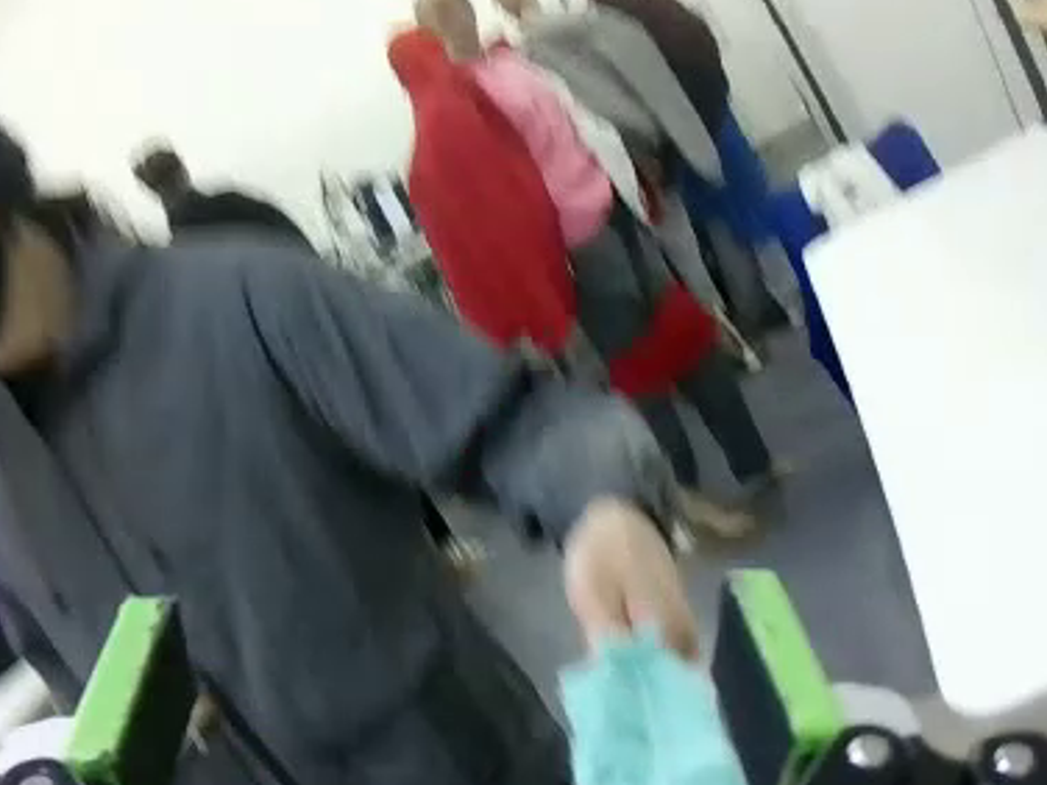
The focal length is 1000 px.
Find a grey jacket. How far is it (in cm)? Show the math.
Position in the image: (605, 57)
Endpoints: (554, 15), (716, 159)
Size in pixels = √((716 − 554)² + (159 − 15)²) = 217 px
Actual size ≈ 72.5 cm
Distance = focal length × actual size / size in pixels = 1000 × 72.5 / 217 = 334.1 cm
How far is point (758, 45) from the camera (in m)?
4.702
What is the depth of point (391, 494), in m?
0.809
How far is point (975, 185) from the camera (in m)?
1.419
